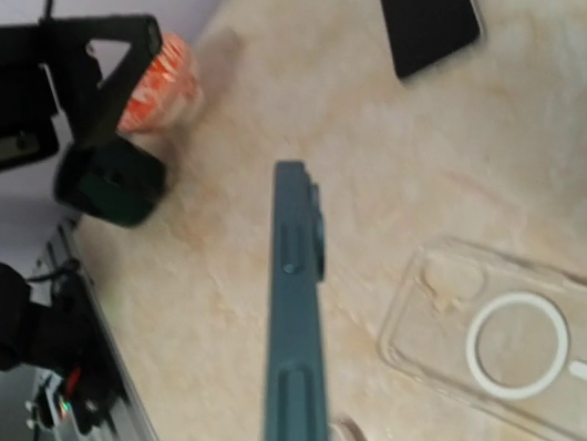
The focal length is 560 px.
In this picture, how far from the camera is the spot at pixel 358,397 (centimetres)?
roughly 32.8 centimetres

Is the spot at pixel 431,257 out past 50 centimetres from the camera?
no

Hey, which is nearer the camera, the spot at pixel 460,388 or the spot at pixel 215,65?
the spot at pixel 460,388

